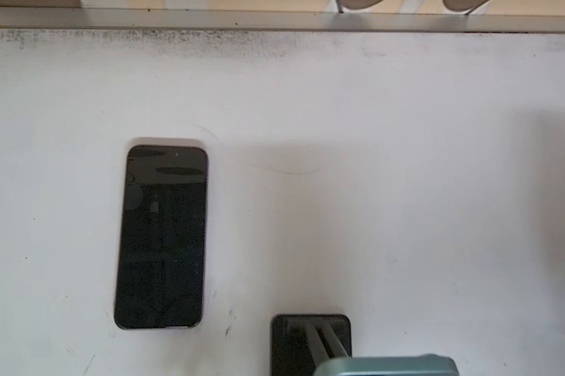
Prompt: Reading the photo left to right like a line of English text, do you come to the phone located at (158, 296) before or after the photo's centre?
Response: Before.

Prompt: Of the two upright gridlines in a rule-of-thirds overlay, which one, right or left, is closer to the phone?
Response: Left.

